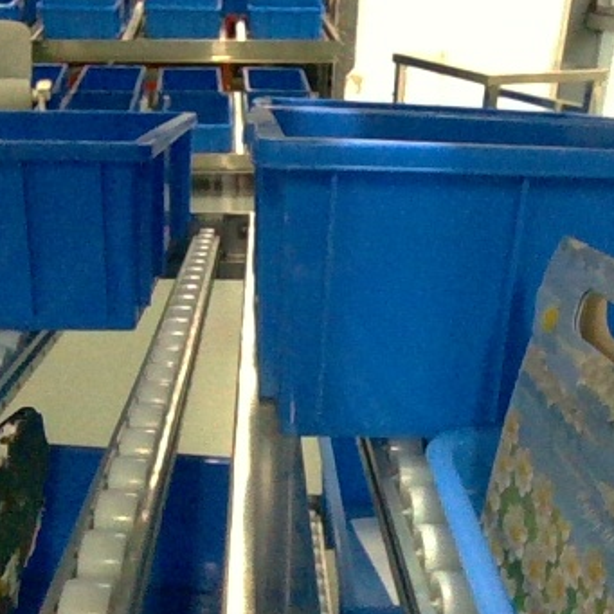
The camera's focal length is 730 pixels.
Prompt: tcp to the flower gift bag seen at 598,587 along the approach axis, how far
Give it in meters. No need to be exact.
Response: About 0.09 m, forward only.

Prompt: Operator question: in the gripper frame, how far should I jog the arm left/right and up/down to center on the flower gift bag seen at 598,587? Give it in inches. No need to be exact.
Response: The gripper should go 4 in to the right and 6 in down.

